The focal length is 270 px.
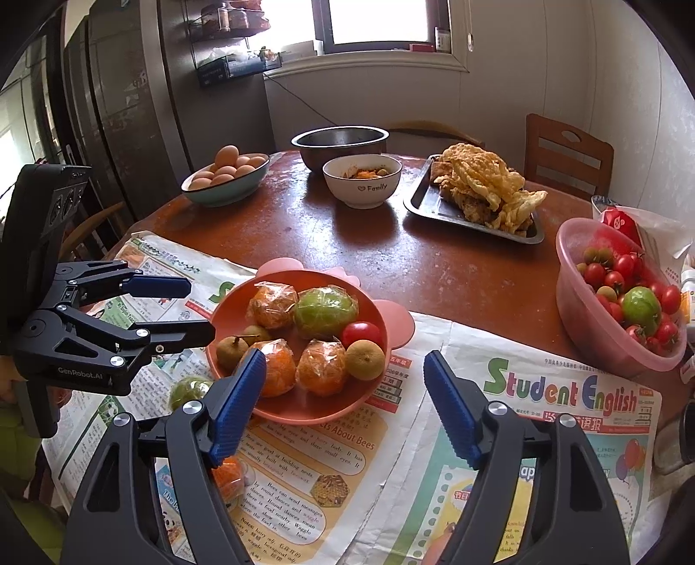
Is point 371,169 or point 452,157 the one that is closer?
point 452,157

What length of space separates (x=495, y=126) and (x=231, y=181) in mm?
1064

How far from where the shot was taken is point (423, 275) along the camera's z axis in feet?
0.890

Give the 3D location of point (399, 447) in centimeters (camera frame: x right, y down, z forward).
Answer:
(3.7, 10.8, 15.4)

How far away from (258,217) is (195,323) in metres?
0.281

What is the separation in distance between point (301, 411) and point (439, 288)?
0.573ft

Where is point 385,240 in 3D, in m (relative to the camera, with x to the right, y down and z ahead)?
(0.051, -0.057, 0.320)

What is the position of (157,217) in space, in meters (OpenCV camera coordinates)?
(-0.399, -0.148, 0.455)

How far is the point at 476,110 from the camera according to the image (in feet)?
2.713

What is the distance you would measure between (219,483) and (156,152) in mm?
947

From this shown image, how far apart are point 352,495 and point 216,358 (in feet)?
0.471

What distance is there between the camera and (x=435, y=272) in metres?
0.273

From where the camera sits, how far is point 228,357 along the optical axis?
184 mm

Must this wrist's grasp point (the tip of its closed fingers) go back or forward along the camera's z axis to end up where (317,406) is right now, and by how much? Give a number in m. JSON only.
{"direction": "forward", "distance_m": 0.043}

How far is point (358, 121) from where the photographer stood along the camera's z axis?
1.021m

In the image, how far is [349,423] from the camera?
17.0cm

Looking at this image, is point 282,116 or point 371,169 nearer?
point 371,169

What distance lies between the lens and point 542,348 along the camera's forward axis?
191 mm

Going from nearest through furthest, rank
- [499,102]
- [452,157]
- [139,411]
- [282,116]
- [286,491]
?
[286,491] < [139,411] < [452,157] < [499,102] < [282,116]

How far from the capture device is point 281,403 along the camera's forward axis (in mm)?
173

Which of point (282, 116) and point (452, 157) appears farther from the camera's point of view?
point (282, 116)

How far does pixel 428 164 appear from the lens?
45.7 cm

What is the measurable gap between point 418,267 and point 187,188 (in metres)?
0.438

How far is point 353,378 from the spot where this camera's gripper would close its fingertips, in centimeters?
5.5

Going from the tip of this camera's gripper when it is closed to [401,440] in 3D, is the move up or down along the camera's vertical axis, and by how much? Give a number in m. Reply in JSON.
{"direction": "down", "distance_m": 0.068}

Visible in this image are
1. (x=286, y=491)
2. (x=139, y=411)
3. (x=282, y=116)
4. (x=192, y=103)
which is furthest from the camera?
(x=282, y=116)

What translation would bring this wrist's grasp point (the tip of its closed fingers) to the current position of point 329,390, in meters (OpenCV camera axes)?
(-0.011, 0.033, 0.039)
